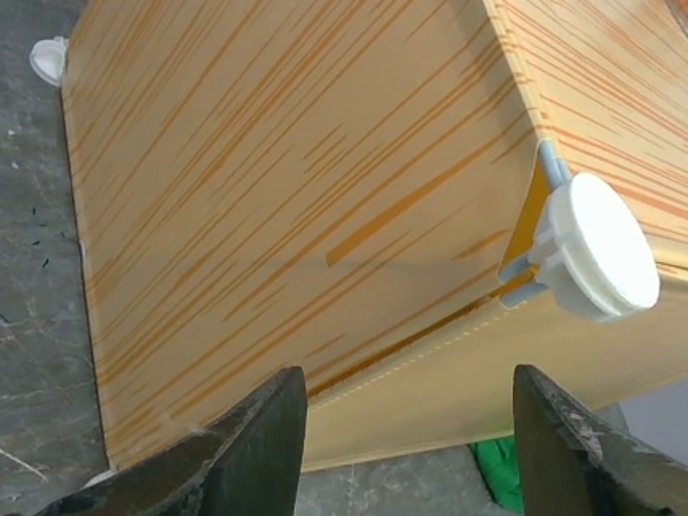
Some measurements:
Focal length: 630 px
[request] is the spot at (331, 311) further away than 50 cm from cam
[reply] no
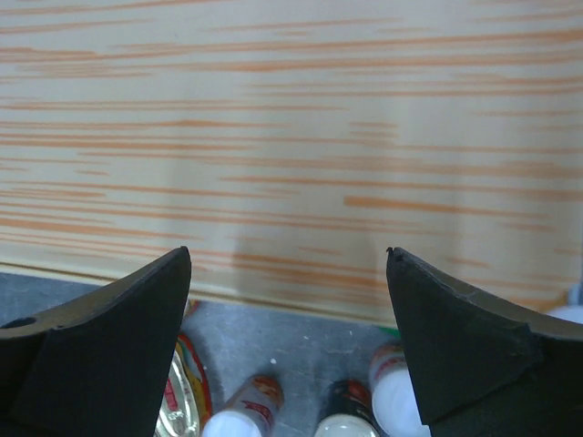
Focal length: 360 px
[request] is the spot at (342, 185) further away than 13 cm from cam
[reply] yes
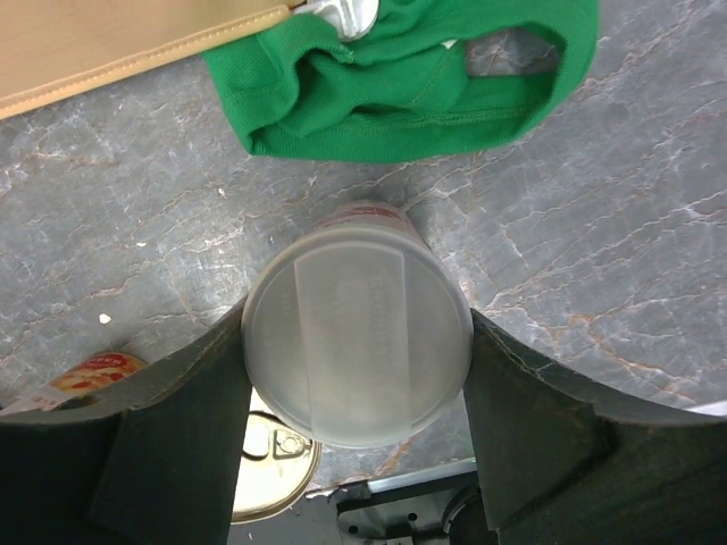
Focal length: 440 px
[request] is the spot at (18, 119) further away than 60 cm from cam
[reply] no
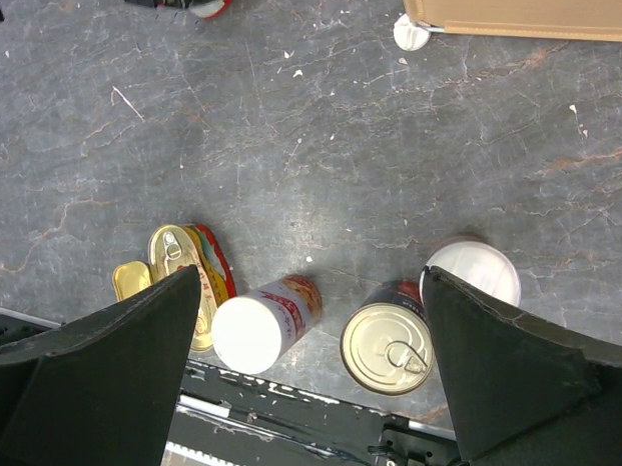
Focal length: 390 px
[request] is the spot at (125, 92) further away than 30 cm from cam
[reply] yes
